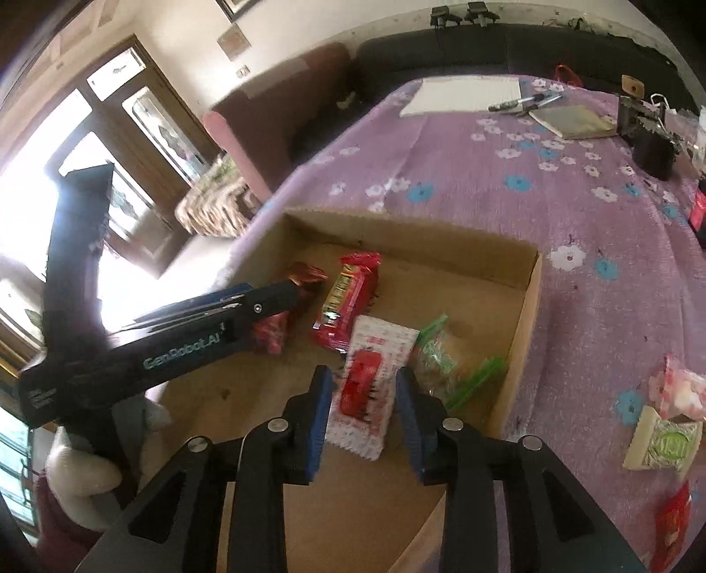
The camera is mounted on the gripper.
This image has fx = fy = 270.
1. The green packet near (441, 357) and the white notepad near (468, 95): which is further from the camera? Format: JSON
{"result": "white notepad"}
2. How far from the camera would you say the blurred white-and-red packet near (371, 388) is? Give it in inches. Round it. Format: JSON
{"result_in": 5}
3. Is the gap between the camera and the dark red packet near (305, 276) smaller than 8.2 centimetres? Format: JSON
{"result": false}
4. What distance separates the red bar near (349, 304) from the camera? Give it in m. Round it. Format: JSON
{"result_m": 0.16}
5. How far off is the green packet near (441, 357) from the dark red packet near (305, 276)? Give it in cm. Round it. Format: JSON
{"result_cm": 11}
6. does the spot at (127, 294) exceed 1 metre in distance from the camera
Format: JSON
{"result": true}
